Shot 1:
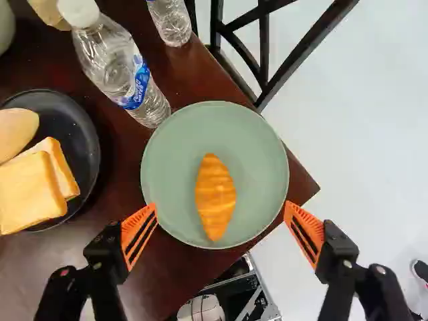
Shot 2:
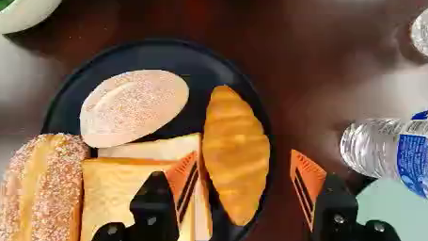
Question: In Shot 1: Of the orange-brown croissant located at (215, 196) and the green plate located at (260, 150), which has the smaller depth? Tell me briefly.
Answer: The orange-brown croissant is closer.

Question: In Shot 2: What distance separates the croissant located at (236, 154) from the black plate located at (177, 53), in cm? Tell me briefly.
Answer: About 13.4 cm apart.

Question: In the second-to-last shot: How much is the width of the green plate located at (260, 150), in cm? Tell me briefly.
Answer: 25.6 cm

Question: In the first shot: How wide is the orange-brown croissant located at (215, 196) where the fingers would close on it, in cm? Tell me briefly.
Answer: About 6.4 cm.

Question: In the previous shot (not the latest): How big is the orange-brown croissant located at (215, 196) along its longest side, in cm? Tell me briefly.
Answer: 13.8 cm or so.

